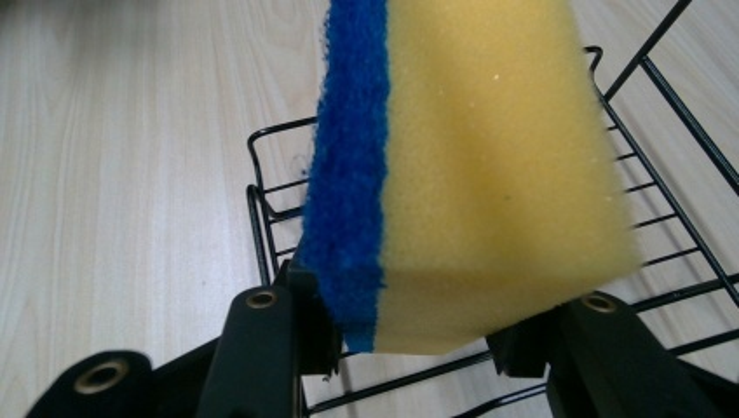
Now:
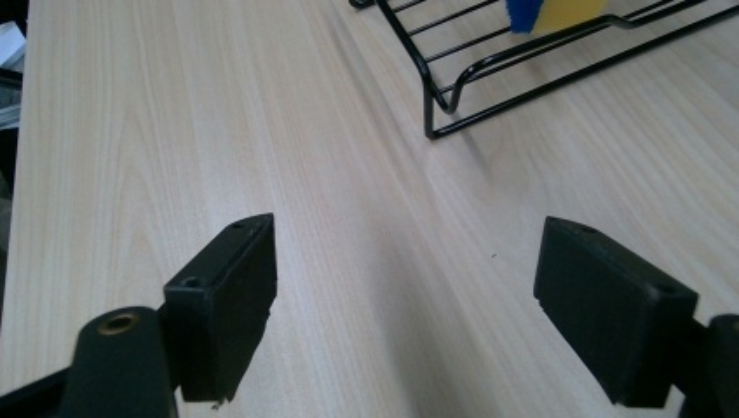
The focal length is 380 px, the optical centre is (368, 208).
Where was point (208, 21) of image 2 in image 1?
[131, 198]
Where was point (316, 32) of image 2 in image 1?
[234, 239]
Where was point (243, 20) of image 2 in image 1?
[166, 204]
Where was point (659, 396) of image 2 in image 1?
on the gripper
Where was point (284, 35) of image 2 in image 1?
[203, 235]
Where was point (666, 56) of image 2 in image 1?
hidden
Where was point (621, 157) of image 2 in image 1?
out of view
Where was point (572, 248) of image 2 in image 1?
on the gripper
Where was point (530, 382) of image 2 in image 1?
out of view
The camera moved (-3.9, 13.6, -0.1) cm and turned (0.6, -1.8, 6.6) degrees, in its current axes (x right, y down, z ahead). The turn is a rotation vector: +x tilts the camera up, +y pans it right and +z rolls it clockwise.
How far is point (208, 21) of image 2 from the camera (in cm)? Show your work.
Same point in image 1: (131, 198)
Lens distortion: small
With the camera's turn undone = (131, 198) rotated by (-0.6, 1.8, -6.6) degrees = (148, 228)
Disparity in y = 228 - 21 = 207 px
Pixels from centre = 228 - 208 = 20 px
Depth = (focal length * move down - pixels from centre * move ahead) / disparity = (380 * 13.6 - 20 * (-0.1)) / 207 = (5168 - (-2)) / 207 = 5170 / 207 = 25.0 cm
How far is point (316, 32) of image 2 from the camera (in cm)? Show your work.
Same point in image 1: (234, 239)
Lens distortion: small
With the camera's turn undone = (234, 239) rotated by (-0.6, 1.8, -6.6) degrees = (252, 257)
Disparity in y = 257 - 32 = 225 px
Pixels from centre = 257 - 208 = 49 px
Depth = (focal length * move down - pixels from centre * move ahead) / disparity = (380 * 13.6 - 49 * (-0.1)) / 225 = (5168 - (-4.9)) / 225 = 5172.9 / 225 = 23.0 cm
